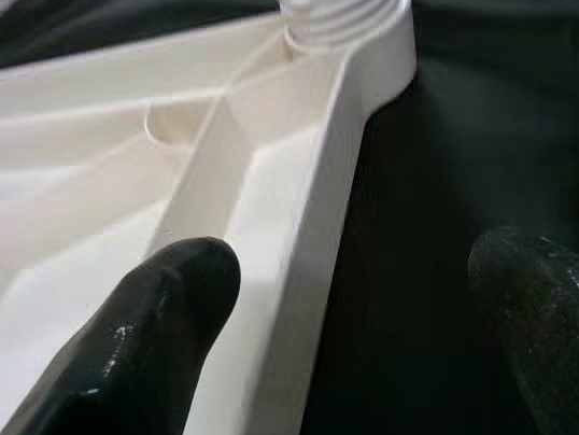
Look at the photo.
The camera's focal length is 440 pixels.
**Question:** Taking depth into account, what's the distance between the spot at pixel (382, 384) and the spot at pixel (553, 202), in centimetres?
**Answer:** Roughly 7 cm.

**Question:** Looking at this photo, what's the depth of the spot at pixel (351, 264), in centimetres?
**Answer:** 14 cm.

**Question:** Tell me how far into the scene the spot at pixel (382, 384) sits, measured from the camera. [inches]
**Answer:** About 4 in.

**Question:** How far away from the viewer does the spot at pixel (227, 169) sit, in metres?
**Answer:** 0.18 m, roughly.

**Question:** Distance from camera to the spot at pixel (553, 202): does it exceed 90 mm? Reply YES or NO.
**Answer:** YES

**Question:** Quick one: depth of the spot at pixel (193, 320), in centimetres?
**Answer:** Roughly 8 cm.

